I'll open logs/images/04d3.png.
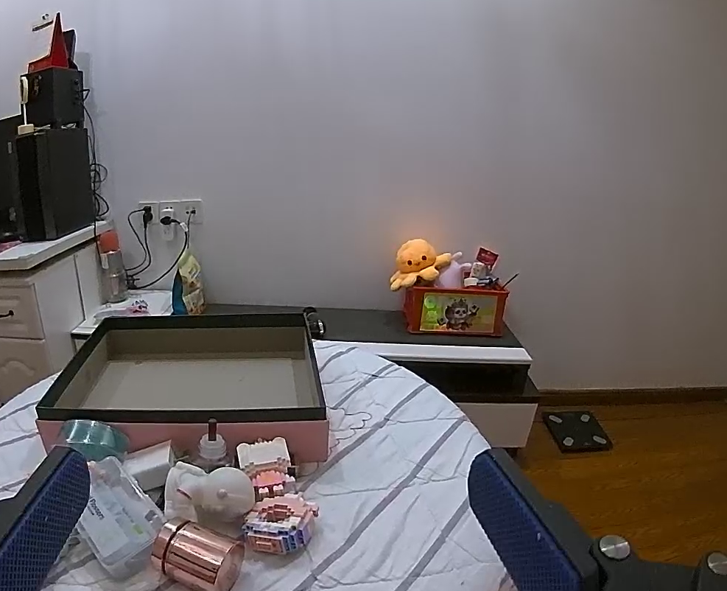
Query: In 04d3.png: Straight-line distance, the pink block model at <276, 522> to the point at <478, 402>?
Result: 3.7 feet.
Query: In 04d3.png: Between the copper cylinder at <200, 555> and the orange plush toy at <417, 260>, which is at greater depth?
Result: The orange plush toy.
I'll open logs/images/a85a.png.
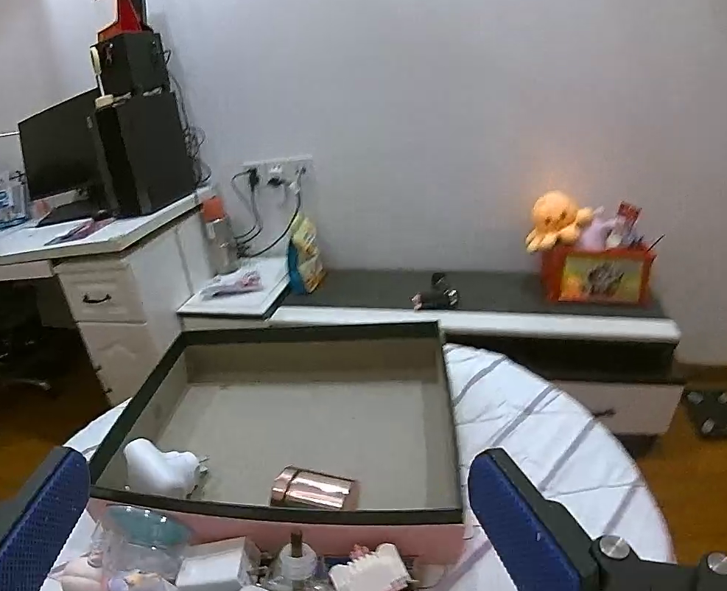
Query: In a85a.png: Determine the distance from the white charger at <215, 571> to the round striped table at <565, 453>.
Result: 0.9 feet.
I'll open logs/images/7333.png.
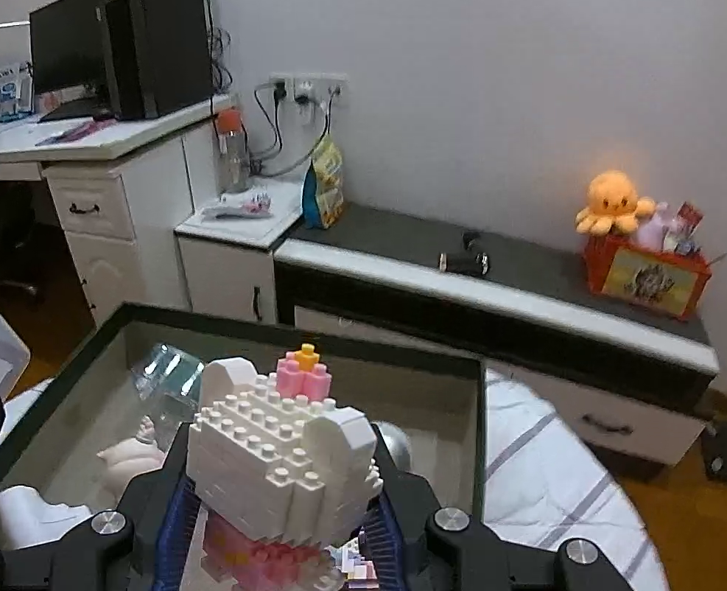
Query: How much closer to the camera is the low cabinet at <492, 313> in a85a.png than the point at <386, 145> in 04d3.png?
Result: 1.0 feet.
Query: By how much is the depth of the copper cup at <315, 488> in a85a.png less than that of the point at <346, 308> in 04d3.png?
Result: 4.4 feet.
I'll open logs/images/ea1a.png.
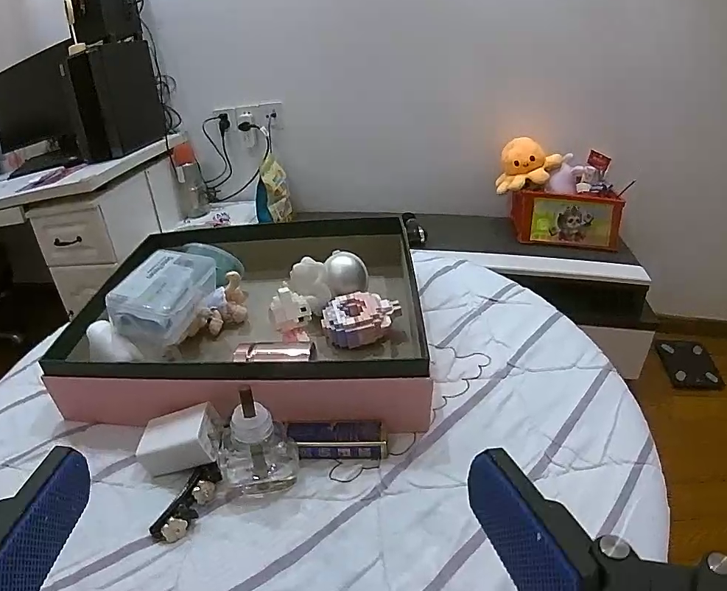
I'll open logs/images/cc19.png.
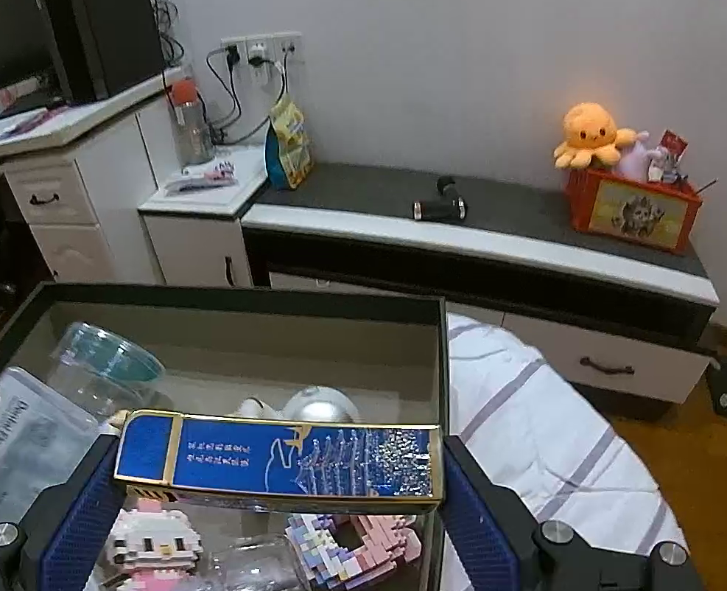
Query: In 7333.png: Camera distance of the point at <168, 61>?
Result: 3.4 feet.
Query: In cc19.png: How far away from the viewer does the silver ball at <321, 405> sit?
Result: 0.7 feet.
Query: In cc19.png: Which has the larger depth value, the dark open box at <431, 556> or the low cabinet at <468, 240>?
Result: The low cabinet.
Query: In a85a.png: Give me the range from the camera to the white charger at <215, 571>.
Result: 0.8 feet.
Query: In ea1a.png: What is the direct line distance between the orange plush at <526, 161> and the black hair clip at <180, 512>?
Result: 4.0 feet.
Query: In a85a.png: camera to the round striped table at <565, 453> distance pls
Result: 1.1 feet.
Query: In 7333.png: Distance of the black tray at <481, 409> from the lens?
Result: 0.9 feet.
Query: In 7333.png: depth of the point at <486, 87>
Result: 3.5 feet.
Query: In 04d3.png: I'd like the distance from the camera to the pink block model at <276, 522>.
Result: 1.0 feet.
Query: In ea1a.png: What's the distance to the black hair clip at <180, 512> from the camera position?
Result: 0.7 feet.
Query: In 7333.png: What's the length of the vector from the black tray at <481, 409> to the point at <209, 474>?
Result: 0.7 feet.
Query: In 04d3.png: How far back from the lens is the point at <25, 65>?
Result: 4.2 feet.
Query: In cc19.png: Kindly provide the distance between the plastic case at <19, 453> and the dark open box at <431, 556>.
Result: 0.6 feet.
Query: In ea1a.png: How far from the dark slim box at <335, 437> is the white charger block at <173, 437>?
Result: 0.3 feet.
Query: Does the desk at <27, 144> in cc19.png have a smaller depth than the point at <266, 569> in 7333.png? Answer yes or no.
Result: No.
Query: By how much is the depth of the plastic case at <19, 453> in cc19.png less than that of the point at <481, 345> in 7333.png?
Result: 2.9 feet.
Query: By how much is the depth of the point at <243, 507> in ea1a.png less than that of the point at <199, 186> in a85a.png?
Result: 4.1 feet.
